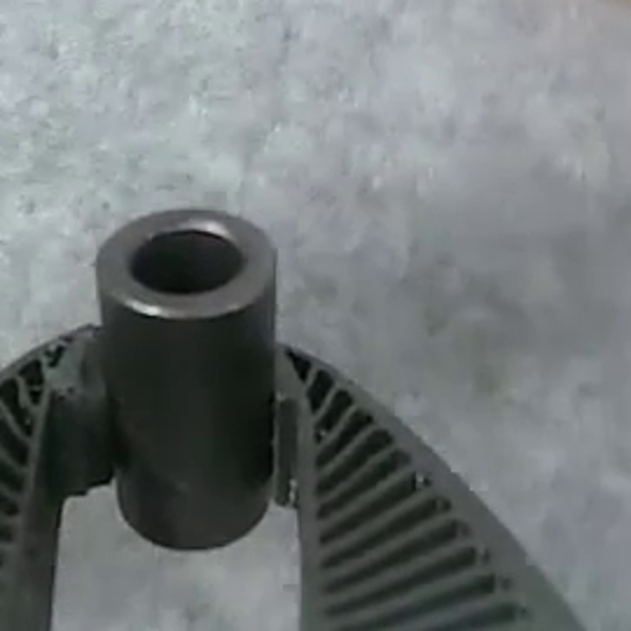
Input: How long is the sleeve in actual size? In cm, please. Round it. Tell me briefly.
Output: Looks like 4cm.
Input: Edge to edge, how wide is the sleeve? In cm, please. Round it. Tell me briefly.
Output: Probably around 2cm.
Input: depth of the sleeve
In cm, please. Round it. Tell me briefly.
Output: Approximately 11cm.
